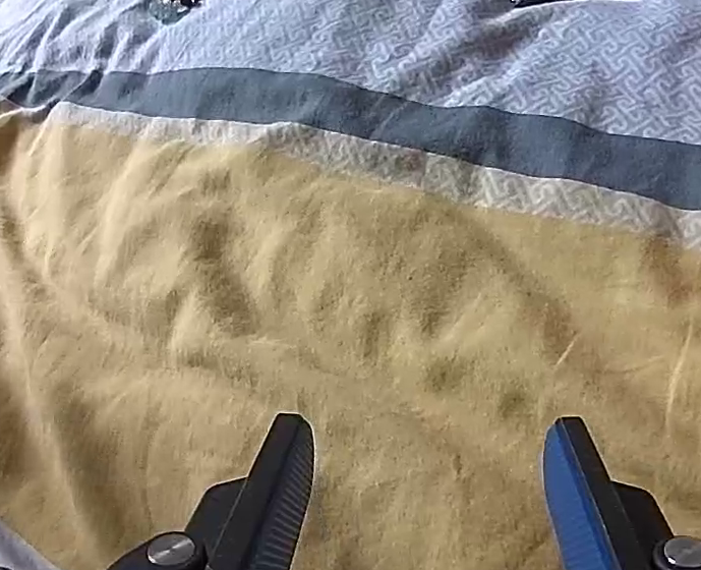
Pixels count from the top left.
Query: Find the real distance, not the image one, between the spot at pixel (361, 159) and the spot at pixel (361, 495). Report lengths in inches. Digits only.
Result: 4.3
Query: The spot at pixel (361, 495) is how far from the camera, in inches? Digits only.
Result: 5.9
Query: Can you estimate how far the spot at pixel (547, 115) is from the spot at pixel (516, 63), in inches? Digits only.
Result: 1.1
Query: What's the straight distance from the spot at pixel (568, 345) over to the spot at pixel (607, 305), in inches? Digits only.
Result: 0.6
